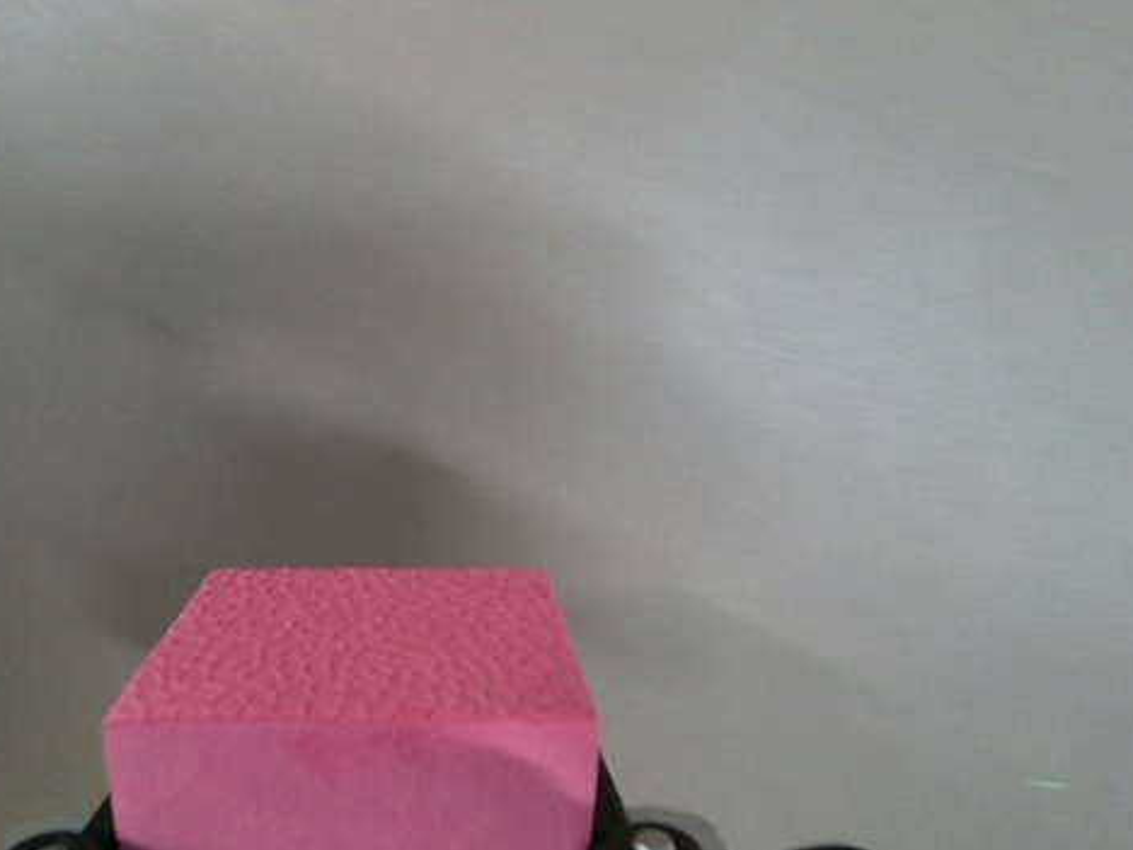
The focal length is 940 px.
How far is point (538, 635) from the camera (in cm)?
13.7
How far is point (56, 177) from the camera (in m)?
0.24
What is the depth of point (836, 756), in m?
0.23
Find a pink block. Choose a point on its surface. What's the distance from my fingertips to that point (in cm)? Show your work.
Where the fingertips would meet: pixel (374, 749), depth ~ 16.4 cm
Pink block: pixel (352, 754), depth ~ 11.1 cm
Forward = object depth - fingertip depth = 11.1 - 16.4 = -5.3 cm
Right of the fingertips ~ 0.1 cm
Down from the fingertips ~ -1.9 cm
Distance = sqrt(forward**2 + right**2 + down**2) = sqrt((-5.3)**2 + 0.1**2 + (-1.9)**2) = 5.6 cm
